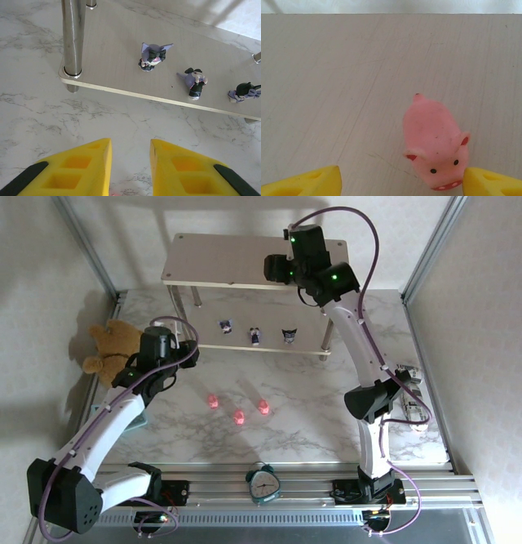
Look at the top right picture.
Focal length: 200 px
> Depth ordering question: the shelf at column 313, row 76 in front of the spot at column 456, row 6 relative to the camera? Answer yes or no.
yes
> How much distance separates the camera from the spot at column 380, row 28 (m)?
approx. 0.195 m
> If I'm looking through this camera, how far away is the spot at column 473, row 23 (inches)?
approx. 6.5 in
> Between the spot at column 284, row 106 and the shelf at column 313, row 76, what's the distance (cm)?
approx. 3.5 cm
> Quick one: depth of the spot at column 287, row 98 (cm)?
approx. 17.6 cm
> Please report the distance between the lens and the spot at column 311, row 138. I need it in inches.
approx. 5.8 in
